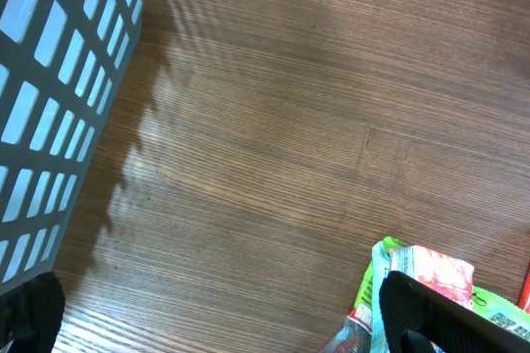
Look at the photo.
<question>Find: distance between gripper tips and the green packet at (494, 308).</question>
<answer>27.6 cm</answer>
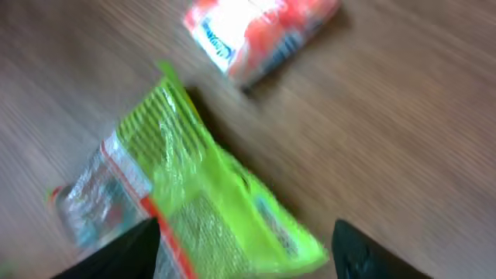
<question>Find: distance between gripper tips and the green packet.</question>
<answer>8.5 cm</answer>
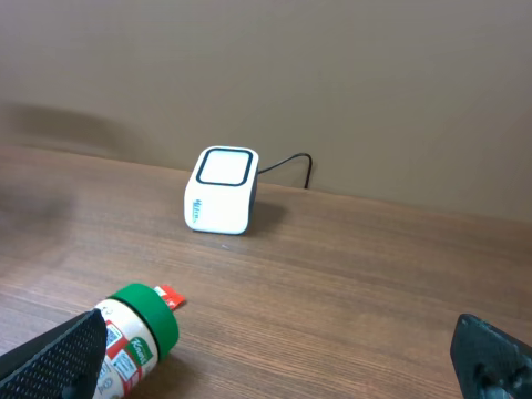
<question>Find: distance between gripper tips and the green lid.</question>
<answer>20.1 cm</answer>
